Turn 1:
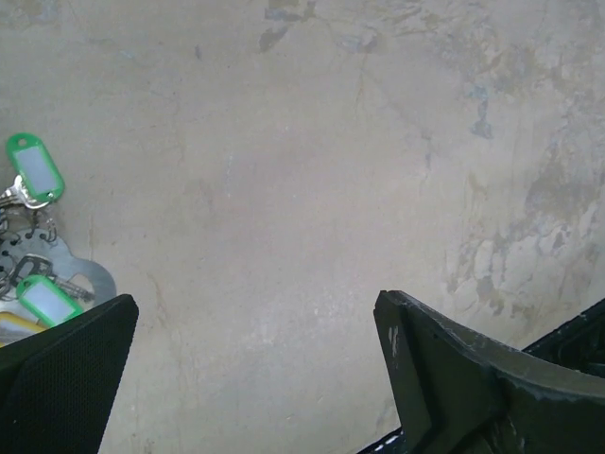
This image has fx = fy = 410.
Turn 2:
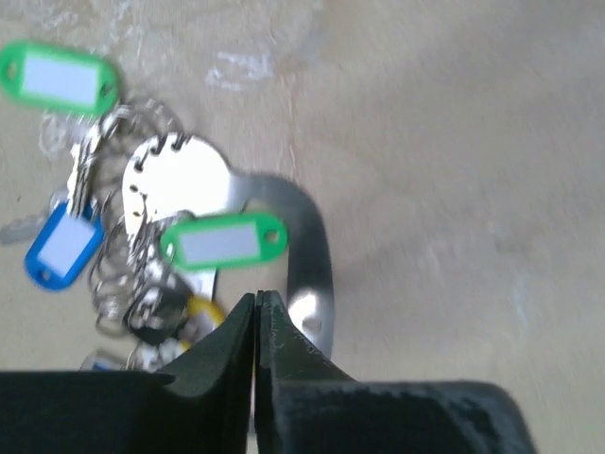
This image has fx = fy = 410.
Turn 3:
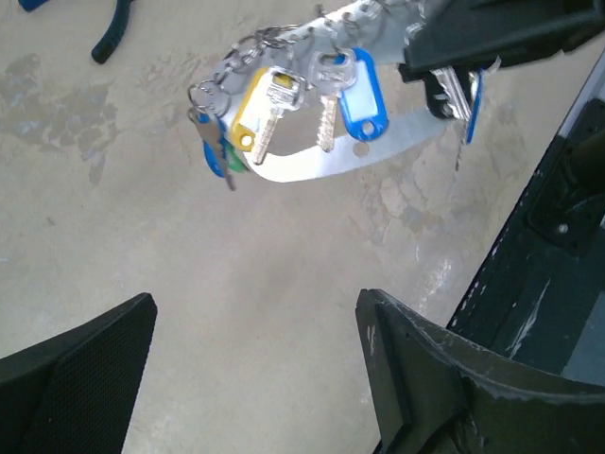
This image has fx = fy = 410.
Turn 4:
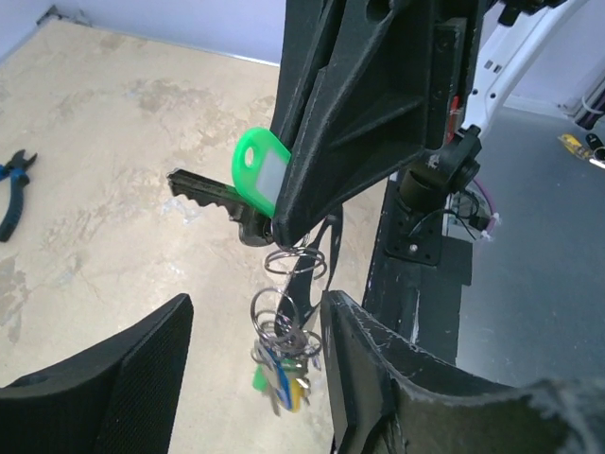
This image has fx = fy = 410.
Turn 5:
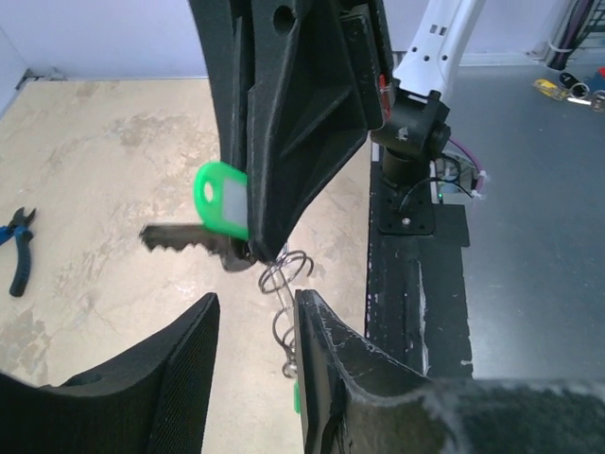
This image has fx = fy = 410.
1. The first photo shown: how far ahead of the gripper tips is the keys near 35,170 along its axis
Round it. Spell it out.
Thirteen centimetres.
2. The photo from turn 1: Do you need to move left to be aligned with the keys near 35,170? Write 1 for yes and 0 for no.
1
